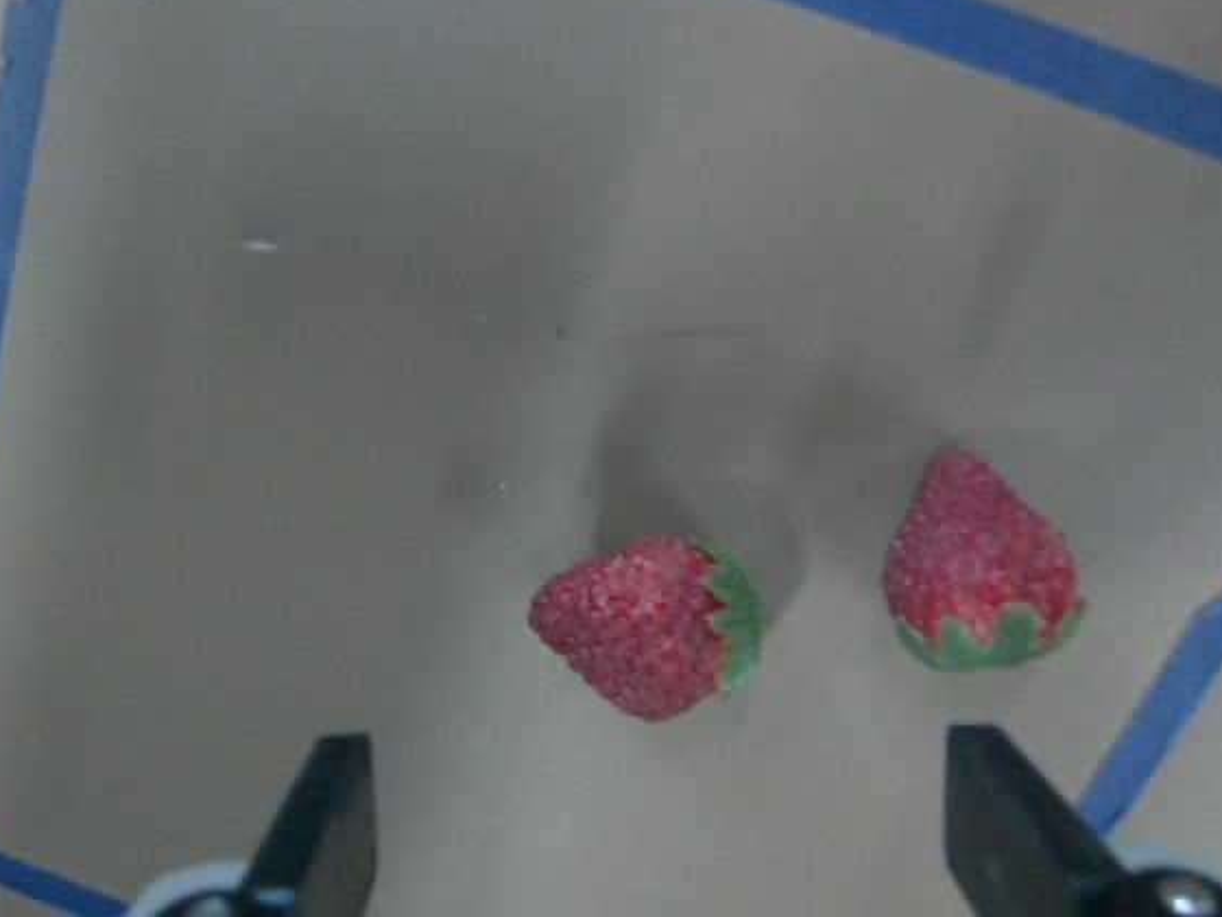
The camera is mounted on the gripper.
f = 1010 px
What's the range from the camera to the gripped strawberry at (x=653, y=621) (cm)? 16.6 cm
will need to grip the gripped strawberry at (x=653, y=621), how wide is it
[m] 0.033 m
